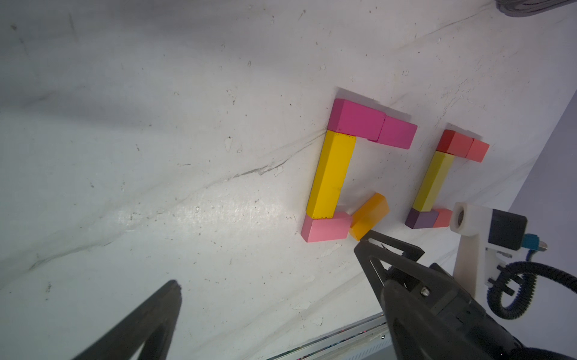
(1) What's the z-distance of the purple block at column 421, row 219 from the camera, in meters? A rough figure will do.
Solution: 0.32 meters
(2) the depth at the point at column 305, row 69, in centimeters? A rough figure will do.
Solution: 17 centimeters
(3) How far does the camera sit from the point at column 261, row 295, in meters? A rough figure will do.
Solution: 0.25 meters
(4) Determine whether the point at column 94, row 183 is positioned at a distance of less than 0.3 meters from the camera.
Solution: yes
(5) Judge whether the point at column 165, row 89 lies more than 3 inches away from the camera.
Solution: yes
